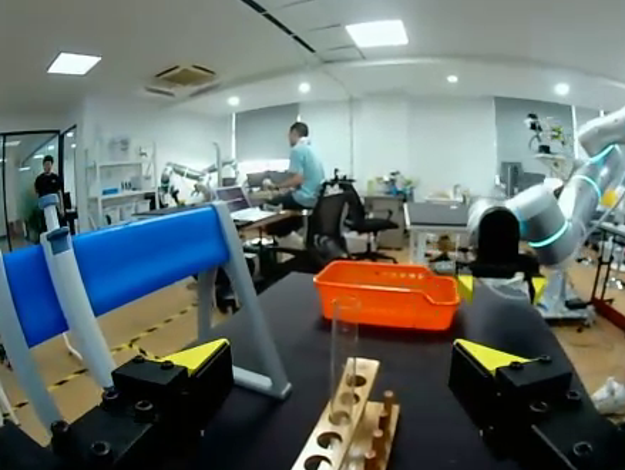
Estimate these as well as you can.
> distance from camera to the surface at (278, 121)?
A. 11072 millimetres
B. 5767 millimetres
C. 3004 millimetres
B. 5767 millimetres
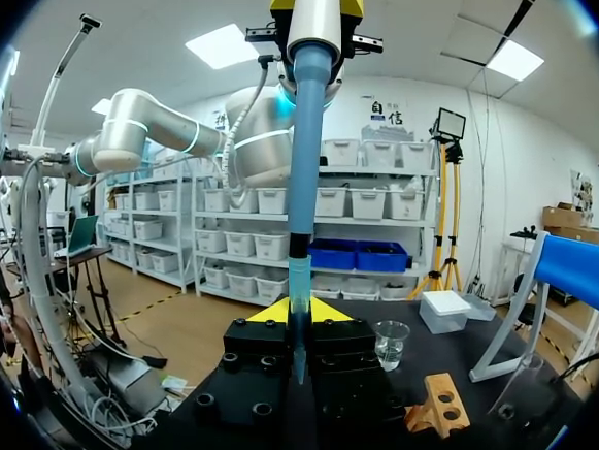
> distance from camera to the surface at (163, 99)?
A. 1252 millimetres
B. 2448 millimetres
B. 2448 millimetres
